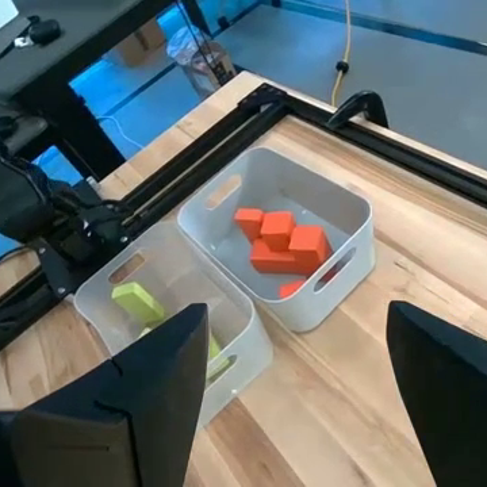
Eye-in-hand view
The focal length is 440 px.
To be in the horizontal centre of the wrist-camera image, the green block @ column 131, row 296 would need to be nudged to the right.
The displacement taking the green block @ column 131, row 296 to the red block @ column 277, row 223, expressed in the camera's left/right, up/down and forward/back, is 16.2 centimetres right, 8.0 centimetres up and 1.9 centimetres back.
